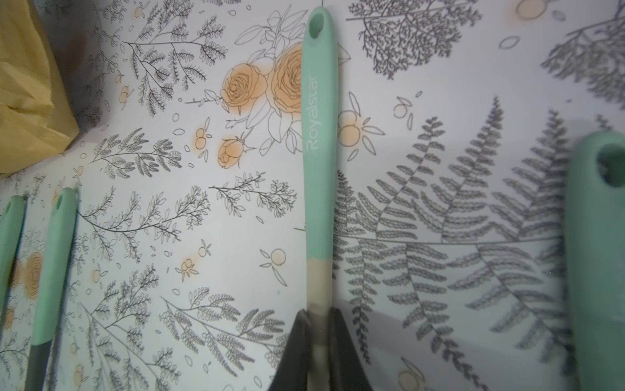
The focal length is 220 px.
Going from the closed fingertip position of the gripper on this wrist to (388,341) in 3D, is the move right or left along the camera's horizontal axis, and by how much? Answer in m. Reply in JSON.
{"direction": "right", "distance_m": 0.029}

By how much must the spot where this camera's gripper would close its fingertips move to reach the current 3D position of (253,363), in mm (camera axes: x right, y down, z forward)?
(-32, 28, 15)

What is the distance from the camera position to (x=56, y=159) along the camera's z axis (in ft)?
0.67

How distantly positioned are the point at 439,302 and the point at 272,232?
79 mm

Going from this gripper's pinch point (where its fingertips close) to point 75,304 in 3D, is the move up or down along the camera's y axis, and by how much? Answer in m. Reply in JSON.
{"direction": "down", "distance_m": 0.028}

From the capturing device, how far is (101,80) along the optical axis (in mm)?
190

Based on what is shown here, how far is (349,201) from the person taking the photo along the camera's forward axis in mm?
101

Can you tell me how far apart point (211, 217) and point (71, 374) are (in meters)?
0.17

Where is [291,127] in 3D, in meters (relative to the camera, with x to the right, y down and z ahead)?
(-0.013, -0.035, 0.116)

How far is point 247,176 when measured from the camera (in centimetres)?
12.3

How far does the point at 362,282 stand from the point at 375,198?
0.04m

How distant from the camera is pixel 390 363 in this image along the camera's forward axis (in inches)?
3.47

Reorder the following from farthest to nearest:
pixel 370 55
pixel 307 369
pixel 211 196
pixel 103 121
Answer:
pixel 103 121 > pixel 211 196 > pixel 370 55 > pixel 307 369

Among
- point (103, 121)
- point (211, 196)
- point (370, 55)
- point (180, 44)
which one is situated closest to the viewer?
point (370, 55)

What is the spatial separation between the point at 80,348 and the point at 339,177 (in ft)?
0.74

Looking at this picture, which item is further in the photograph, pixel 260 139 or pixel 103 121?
pixel 103 121

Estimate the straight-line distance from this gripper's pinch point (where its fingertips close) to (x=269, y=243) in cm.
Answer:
4.2

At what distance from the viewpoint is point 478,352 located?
7.9 centimetres

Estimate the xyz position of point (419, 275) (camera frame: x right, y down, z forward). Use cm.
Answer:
(4.2, 2.9, 8.8)

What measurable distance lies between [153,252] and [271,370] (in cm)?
10.4

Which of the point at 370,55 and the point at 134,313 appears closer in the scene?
the point at 370,55

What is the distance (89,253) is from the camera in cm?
17.1

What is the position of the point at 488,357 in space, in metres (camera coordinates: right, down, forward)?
(0.061, 0.053, 0.077)

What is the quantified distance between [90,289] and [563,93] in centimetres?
29.1

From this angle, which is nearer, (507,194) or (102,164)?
(507,194)

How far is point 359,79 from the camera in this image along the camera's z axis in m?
0.11

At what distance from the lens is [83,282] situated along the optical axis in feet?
0.56
